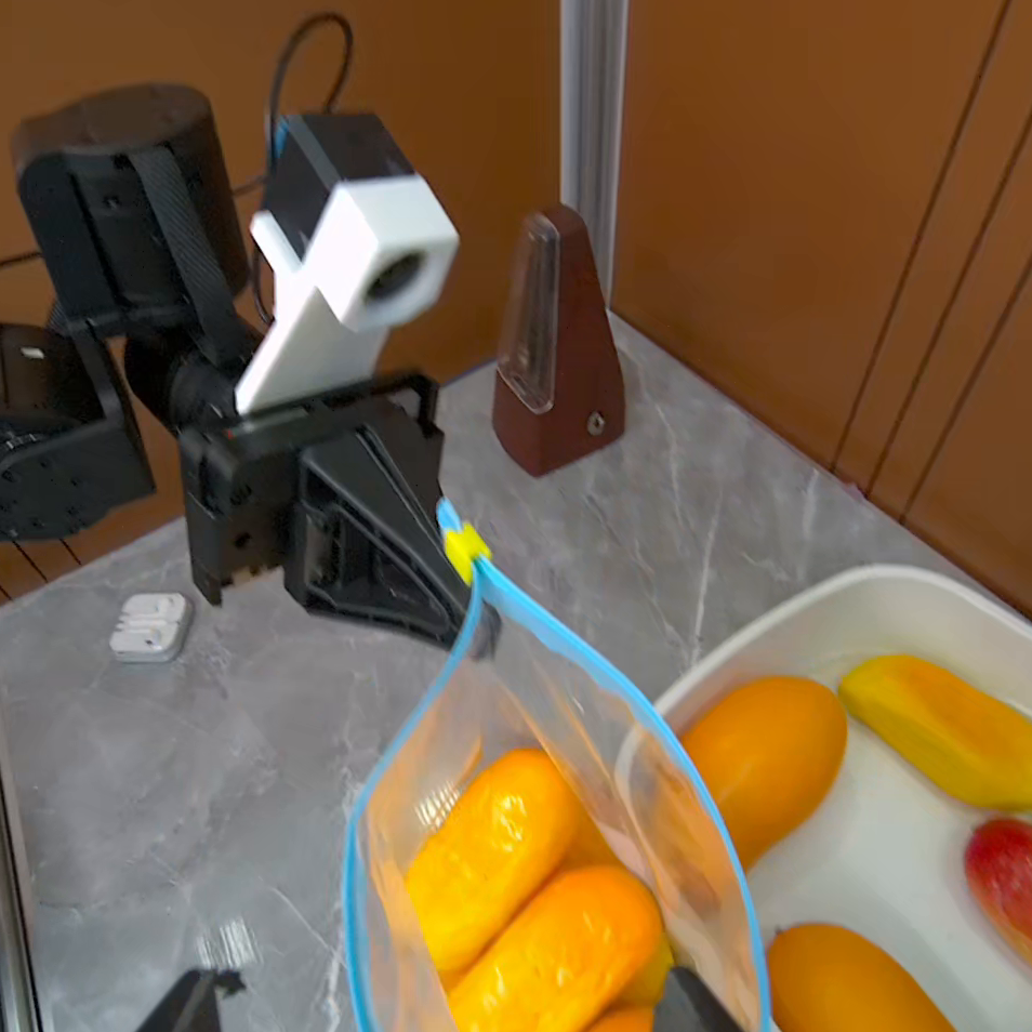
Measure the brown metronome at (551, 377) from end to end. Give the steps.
True size ≈ 18.4 cm
Edge pixels: (521, 242), (571, 461)
Size in the image = √((571 − 521)² + (461 − 242)²) = 225 px
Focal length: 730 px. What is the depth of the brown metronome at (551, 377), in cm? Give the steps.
Distance from the camera = focal length × true size ÷ size in the image = 730 × 18.4 ÷ 225 = 59.7 cm
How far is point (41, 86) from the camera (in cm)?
49.9
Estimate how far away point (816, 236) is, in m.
0.58
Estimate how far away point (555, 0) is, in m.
0.65
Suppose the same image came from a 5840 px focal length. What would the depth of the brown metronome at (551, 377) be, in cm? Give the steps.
Distance from the camera = focal length × true size ÷ size in the image = 5840 × 18.4 ÷ 225 = 477.6 cm
